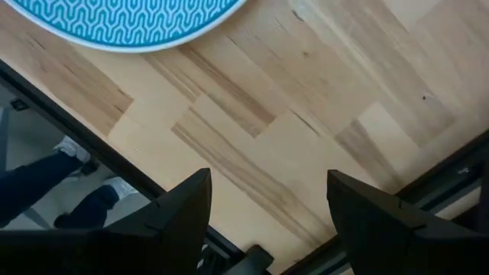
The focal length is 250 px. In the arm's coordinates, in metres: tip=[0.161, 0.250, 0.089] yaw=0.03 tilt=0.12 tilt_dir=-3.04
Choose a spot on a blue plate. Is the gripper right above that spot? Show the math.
Blue plate: at (123, 24)
Spot straight below the gripper: (276, 120)
Gap right in the image ≈ -0.101 m
Gap up in the image ≈ 0.069 m
Image right, in the arm's axes = (cos(yaw), sin(yaw)) = (cos(0.03), sin(0.03)) = (1.000, 0.030)
Image up, in the arm's axes = (-sin(yaw), cos(yaw)) = (-0.030, 1.000)
Move = gap right × image right + gap up × image up = -0.101 × (1.000, 0.030) + 0.069 × (-0.030, 1.000) = (-0.103, 0.066) m
Target = tip + move = (0.161, 0.250) + (-0.103, 0.066) = (0.058, 0.316) m
Length of the move = √((-0.103)² + 0.066²) = 0.122 m
Lined up (within 0.02 m)? 0.122 ≥ 0.02, so no
